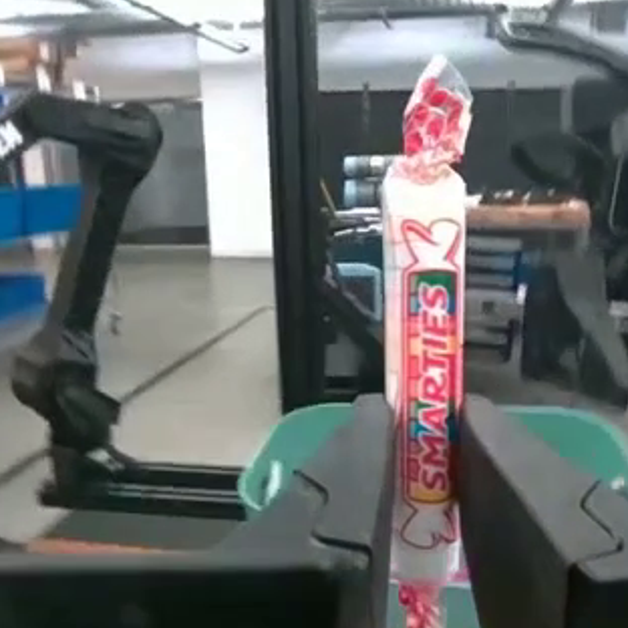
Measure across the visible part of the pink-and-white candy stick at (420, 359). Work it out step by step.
True size ≈ 1.2 cm
Endpoints: (384, 359), (462, 360)
Apparent size = √((462 - 384)² + (360 - 359)²) = 78 px
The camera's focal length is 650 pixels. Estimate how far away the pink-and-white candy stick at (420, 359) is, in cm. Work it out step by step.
Distance = focal length · true size / apparent size = 650 · 1.2 / 78 = 10.0 cm
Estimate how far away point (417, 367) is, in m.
0.100
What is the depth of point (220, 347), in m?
4.043
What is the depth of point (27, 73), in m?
3.993
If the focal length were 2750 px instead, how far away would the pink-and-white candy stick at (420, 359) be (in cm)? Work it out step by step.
Distance = focal length · true size / apparent size = 2750 · 1.2 / 78 = 42.3 cm
